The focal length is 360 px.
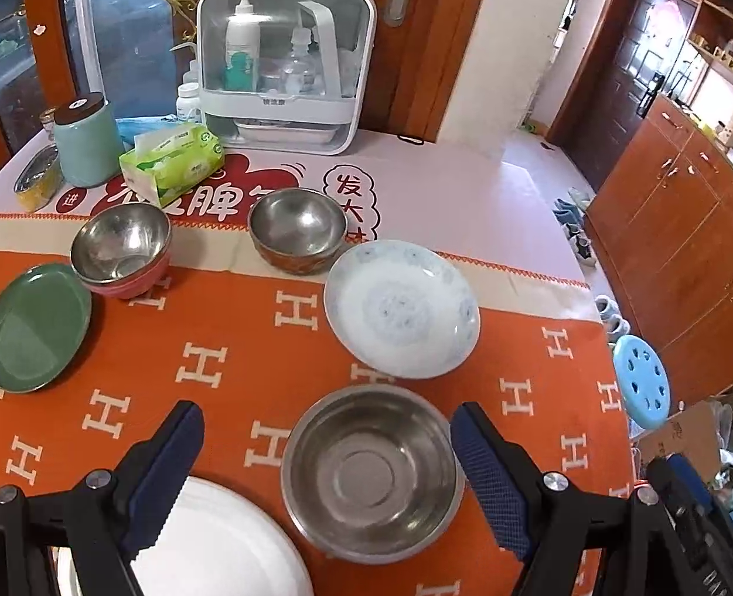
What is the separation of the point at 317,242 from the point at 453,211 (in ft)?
0.822

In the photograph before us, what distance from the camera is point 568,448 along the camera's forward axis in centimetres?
35.8

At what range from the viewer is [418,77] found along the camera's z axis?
0.571 meters

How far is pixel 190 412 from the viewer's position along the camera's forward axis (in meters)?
0.096

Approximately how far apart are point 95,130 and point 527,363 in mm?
676

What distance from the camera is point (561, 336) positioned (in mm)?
452

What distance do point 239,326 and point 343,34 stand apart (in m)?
0.415

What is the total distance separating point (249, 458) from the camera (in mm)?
289

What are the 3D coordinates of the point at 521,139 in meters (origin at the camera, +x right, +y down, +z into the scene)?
(1.322, -1.312, 2.606)

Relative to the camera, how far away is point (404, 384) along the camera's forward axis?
364 mm

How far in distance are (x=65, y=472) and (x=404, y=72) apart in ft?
2.507

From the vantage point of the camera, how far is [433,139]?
26.72 inches

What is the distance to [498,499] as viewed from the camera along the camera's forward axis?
0.259 feet

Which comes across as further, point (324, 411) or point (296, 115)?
point (296, 115)

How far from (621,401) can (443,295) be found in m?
0.319

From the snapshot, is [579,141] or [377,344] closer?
[377,344]

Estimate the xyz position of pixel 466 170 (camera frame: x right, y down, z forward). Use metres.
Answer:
(0.193, -0.241, 0.638)

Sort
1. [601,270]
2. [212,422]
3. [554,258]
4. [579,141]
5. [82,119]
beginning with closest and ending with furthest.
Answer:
[212,422]
[82,119]
[554,258]
[601,270]
[579,141]

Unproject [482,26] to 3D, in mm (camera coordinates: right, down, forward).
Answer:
(218, -471, 474)

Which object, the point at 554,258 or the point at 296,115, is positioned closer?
the point at 296,115

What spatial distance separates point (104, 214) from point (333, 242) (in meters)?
0.274

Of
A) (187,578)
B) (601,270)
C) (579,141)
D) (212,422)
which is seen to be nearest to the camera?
(187,578)

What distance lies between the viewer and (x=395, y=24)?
1.622 feet
